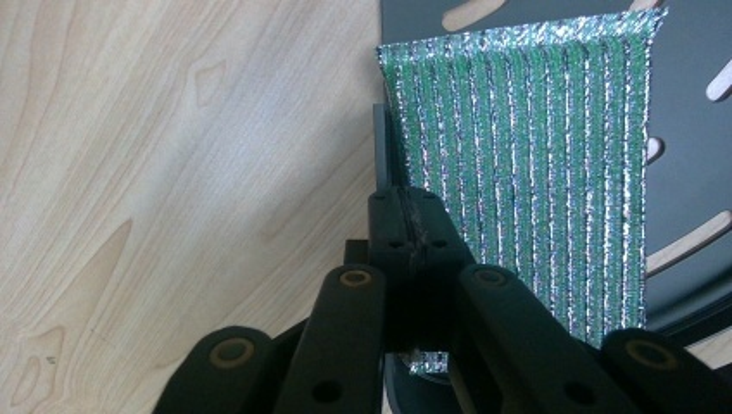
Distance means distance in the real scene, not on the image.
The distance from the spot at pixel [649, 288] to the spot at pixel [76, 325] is 26.5 centimeters.
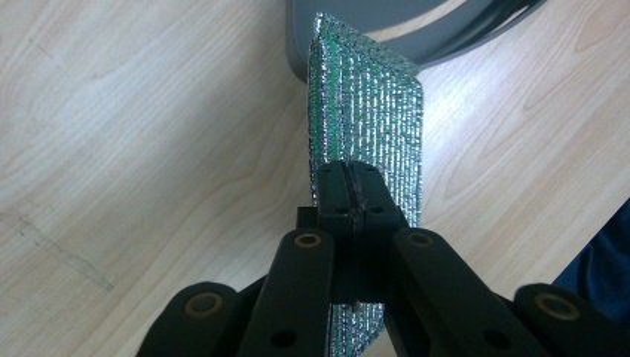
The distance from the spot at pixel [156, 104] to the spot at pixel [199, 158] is 4.2 centimeters.
